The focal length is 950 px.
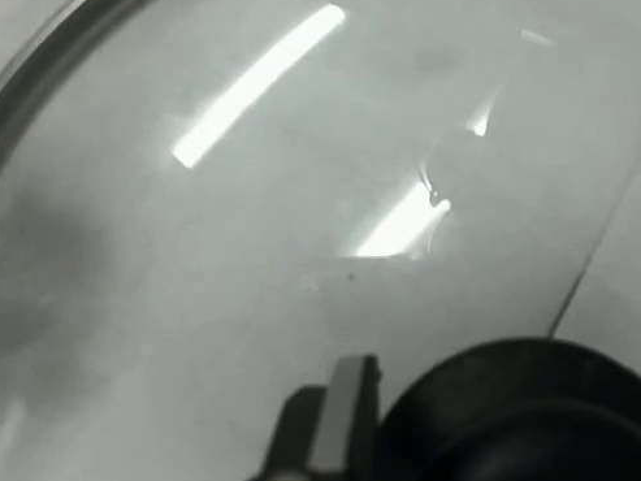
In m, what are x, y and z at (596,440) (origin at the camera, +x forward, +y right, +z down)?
(0.150, 0.045, 0.033)

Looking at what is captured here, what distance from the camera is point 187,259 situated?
8.13 inches

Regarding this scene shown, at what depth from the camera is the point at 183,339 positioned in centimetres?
20.7

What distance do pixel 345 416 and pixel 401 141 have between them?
82 millimetres

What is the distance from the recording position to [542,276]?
0.657 feet

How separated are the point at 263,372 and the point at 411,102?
2.58 inches

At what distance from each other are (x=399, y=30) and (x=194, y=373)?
0.08 metres

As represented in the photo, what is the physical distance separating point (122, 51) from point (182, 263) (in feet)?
0.15

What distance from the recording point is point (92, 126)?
20.7 cm

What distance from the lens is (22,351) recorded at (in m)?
0.21

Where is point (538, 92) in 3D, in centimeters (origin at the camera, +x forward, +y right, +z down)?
(19.9, 4.6, -3.1)

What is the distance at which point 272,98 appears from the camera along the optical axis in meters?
0.20

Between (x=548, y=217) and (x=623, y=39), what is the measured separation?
41mm

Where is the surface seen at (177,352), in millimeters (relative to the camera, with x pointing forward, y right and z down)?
(207, -30, 24)

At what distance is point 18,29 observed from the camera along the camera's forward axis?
20.8 cm

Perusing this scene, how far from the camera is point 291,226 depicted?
0.671 feet

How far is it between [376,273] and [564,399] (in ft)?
0.20

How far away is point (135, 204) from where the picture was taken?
207mm
